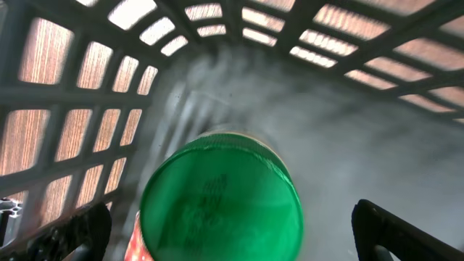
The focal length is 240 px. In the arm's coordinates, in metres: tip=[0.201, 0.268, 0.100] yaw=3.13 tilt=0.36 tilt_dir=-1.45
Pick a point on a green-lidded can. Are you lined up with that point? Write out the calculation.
Green-lidded can: pixel (220, 199)
Where the gripper would land: (230, 214)
Error right in the image ≈ -0.004 m
Error up in the image ≈ 0.007 m
Image right, in the arm's axes = (cos(yaw), sin(yaw)) = (cos(3.13), sin(3.13)) = (-1.000, 0.012)
Image up, in the arm's axes = (-sin(yaw), cos(yaw)) = (-0.012, -1.000)
Move = error right · image right + error up · image up = -0.004 · (-1.000, 0.012) + 0.007 · (-0.012, -1.000) = (0.004, -0.007) m
Target = tip + move = (0.201, 0.268) + (0.004, -0.007) = (0.205, 0.261) m
Distance to move = √(0.004² + (-0.007)²) = 0.008 m
Lined up (within 0.02 m)? 0.008 < 0.02, so yes
